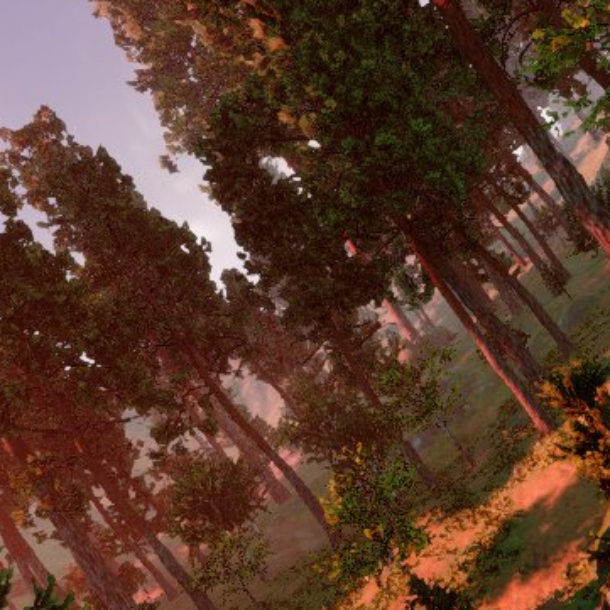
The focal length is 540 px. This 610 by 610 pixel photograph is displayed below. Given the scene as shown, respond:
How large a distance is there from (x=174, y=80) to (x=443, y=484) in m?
59.1

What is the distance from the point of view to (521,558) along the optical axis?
16396 mm

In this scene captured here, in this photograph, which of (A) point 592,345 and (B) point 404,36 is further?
(A) point 592,345

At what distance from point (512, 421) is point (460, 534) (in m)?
10.3

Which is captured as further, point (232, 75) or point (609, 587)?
point (232, 75)

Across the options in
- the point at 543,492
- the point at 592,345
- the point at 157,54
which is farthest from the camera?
the point at 157,54

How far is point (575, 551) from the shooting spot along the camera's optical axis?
14.8 meters

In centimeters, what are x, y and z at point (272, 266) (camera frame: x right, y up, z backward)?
(-171, 213, -3444)

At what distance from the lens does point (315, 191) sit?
30.4 meters

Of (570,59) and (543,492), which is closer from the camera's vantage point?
(543,492)

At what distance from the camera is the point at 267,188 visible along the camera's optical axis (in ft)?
112

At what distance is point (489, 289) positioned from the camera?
7427 centimetres

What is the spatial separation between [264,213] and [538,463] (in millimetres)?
21506

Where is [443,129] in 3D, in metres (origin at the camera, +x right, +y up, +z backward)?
(6.25, 7.58, -24.56)

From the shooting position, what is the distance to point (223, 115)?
30.3m

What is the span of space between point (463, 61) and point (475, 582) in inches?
917

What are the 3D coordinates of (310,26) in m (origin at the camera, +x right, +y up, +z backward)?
(0.48, 11.36, -24.80)

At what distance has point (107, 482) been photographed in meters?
31.2

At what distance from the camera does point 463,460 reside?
1275 inches

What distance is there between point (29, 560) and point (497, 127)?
51.9 m

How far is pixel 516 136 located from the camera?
71323mm

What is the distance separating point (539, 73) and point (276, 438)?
1937 inches

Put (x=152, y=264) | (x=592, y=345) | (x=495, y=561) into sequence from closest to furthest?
(x=495, y=561) → (x=592, y=345) → (x=152, y=264)
